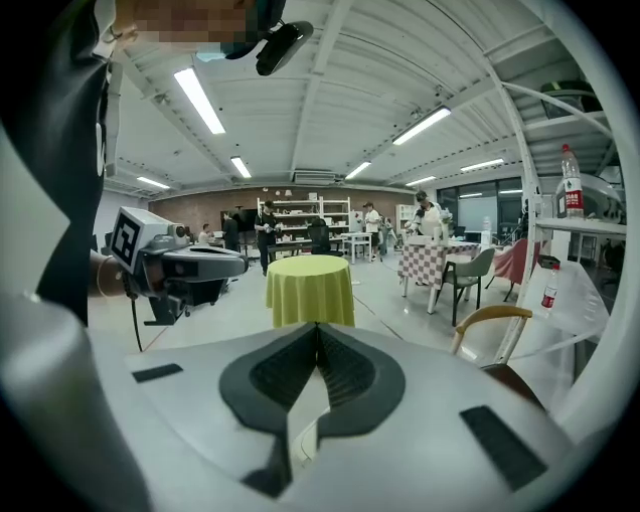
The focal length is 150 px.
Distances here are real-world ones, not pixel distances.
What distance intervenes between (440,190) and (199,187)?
8456 mm

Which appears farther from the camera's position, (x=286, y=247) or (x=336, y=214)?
(x=336, y=214)

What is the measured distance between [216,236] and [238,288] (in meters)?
2.943

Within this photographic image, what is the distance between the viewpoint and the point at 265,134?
2.339 meters

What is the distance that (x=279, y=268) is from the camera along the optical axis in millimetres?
1060

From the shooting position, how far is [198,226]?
168.30 inches

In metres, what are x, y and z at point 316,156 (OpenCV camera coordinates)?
(-0.093, -2.565, 3.458)

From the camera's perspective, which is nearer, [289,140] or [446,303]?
[446,303]

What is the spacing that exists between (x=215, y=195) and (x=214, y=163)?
69.66 inches

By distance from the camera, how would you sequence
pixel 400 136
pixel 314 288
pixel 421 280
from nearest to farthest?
pixel 314 288, pixel 421 280, pixel 400 136

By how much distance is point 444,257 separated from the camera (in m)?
1.296

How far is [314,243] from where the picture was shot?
118.81 inches

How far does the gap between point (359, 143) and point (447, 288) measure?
336.6cm

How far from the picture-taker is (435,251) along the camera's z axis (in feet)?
4.425

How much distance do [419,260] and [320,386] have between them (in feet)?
5.269

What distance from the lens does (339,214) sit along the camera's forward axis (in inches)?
193.41

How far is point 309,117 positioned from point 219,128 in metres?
1.440

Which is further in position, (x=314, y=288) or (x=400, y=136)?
(x=400, y=136)

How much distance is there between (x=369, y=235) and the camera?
3.882 m

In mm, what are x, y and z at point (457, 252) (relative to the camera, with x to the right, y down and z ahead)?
(1504, -18, 1323)

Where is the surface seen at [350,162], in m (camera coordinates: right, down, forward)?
(0.881, -2.679, 3.857)

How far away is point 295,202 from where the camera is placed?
4.606m

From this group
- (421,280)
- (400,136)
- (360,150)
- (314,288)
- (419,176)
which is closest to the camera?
(314,288)
